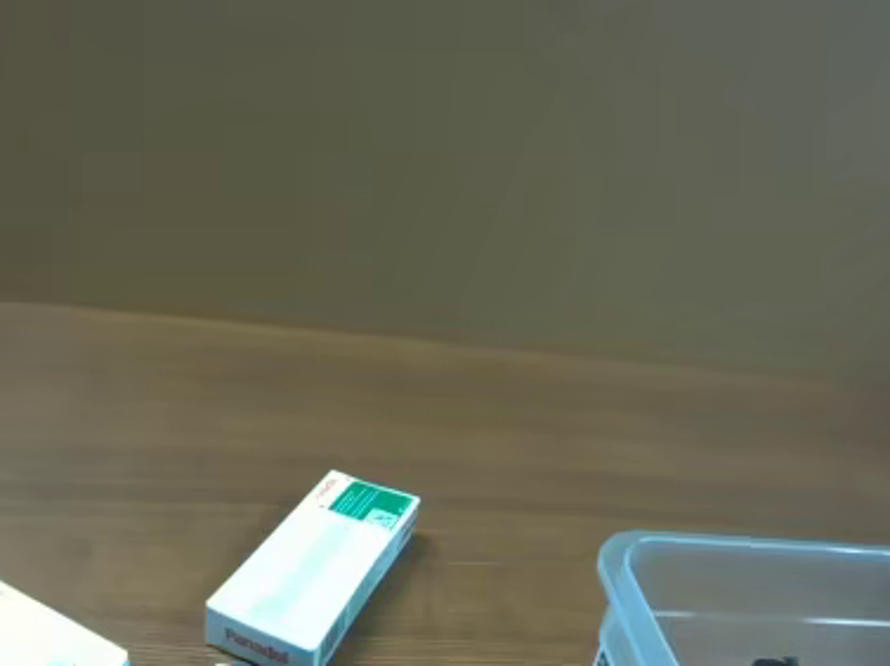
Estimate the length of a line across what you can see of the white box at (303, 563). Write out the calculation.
Real size ≈ 5.1 cm
Endpoints: (266, 539), (363, 603)
Size in the image = √((363 - 266)² + (603 - 539)²) = 116 px
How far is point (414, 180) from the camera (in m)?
0.560
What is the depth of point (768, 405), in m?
0.609
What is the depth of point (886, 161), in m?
0.571
